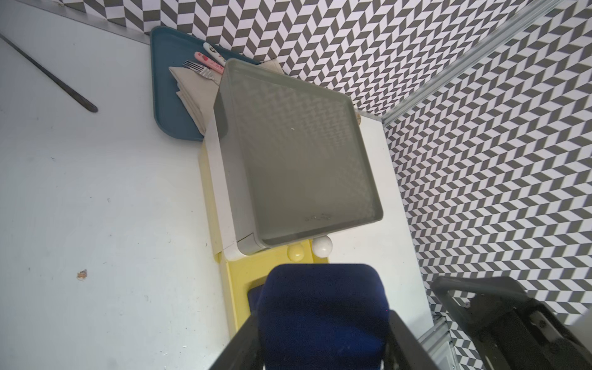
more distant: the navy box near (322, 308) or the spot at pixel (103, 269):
the spot at pixel (103, 269)
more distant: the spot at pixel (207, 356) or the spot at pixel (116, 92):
the spot at pixel (116, 92)
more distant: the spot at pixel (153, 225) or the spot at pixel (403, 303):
the spot at pixel (403, 303)
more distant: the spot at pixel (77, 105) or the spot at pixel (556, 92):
the spot at pixel (556, 92)
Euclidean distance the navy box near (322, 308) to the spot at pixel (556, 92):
79.5 cm
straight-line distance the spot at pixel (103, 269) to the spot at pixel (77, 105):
23.0 cm
